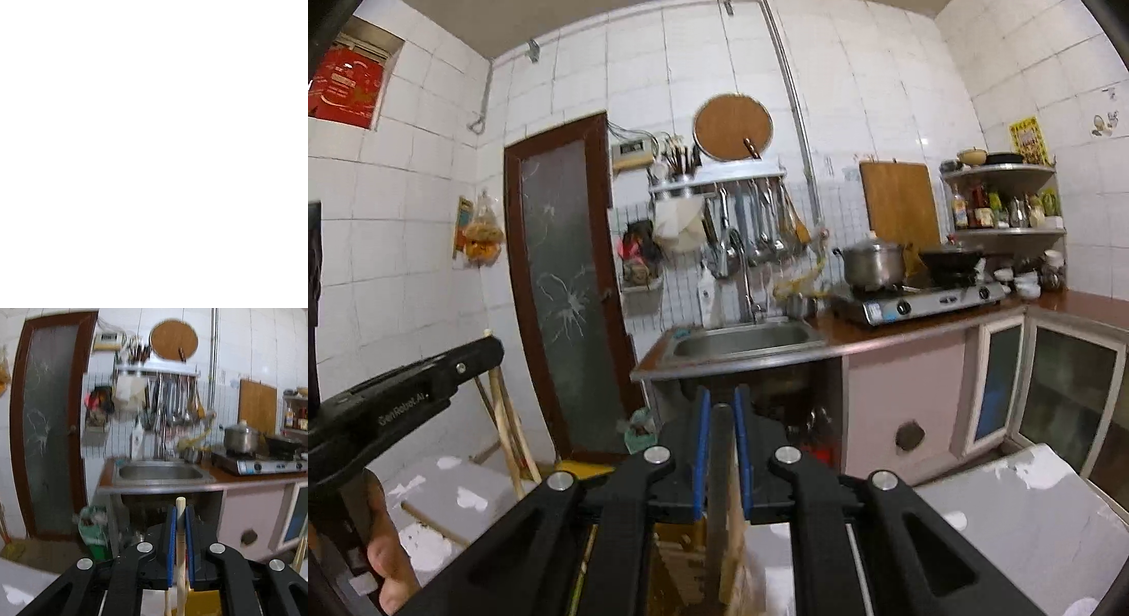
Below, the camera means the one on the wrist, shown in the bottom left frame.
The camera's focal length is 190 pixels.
What is the true 3D distance from the gas stove at [261, 465] to the steel sink at [160, 472]?
Approx. 23 inches.
What is the true 3D distance from the yellow wooden box at [202, 614] to the spot at pixel [105, 458]?
Approx. 50 inches.
What is the true 3D distance from the spot at pixel [295, 340] to the brown door at [49, 421]?
Approx. 98 inches.
What is the true 3D distance from the spot at pixel [167, 328] to the spot at pixel [42, 390]?
Approx. 40 inches.
What is the true 3D distance from the spot at pixel [260, 375] to the spot at pixel [227, 580]?
Approx. 71 inches.
Work out how far the brown door at [49, 421] is from the camera's viewpoint.
Approx. 49 inches.
Estimate the camera's range to the gas stove at [261, 465].
Approx. 39 inches.
How much distance separates the camera from the steel sink at [160, 472]?
Approx. 42 inches.
